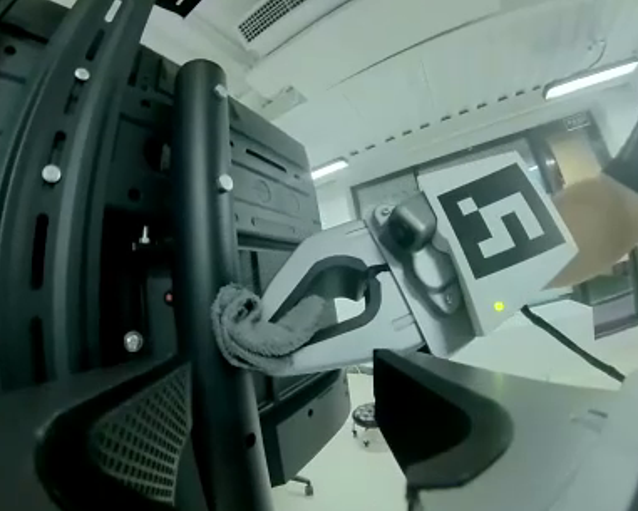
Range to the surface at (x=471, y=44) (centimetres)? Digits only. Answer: 160.6
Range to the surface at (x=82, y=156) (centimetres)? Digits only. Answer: 11.7
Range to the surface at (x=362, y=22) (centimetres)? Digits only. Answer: 107.5
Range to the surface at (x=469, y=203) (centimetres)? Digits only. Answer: 13.0
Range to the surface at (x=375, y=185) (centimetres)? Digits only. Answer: 370.2
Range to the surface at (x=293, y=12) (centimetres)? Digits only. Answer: 95.3
